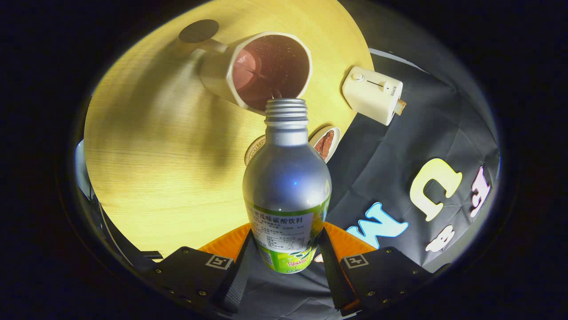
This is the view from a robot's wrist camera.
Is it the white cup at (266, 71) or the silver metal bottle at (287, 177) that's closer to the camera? The silver metal bottle
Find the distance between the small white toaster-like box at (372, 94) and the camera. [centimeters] 31.2cm
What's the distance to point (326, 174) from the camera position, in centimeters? 9.3cm
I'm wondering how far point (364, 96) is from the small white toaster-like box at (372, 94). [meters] 0.028m
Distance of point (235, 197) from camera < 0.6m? Yes
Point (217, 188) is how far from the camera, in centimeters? 26.6cm
